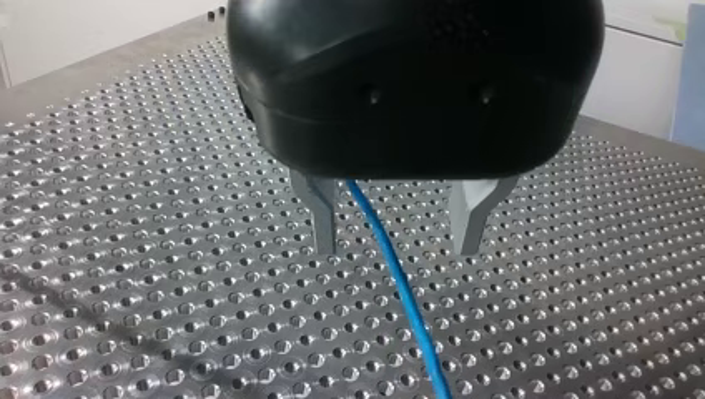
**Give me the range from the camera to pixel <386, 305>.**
321 millimetres.

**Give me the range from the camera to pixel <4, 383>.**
235 millimetres.

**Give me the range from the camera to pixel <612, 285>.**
381 millimetres.

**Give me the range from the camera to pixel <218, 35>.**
648 millimetres.

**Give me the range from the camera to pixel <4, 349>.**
251 millimetres.

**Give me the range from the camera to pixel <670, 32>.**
976 millimetres.

